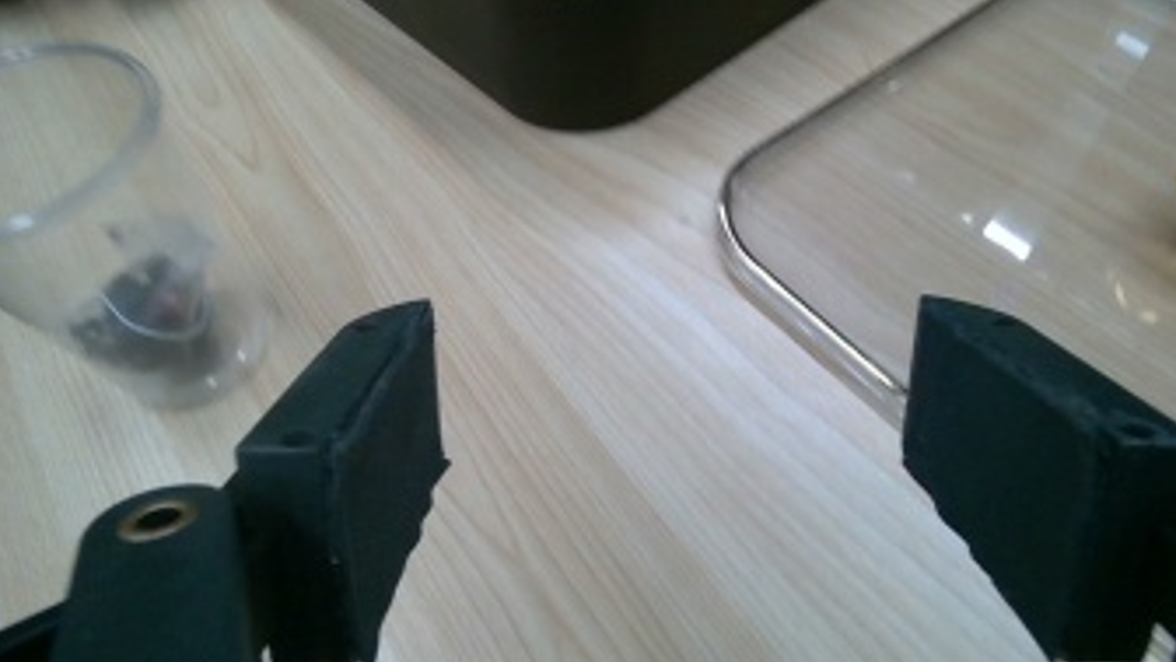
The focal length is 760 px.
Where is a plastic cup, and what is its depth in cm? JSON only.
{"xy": [78, 225], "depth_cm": 16.5}
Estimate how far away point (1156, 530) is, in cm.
6.9
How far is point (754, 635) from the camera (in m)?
0.192
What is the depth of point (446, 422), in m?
0.232
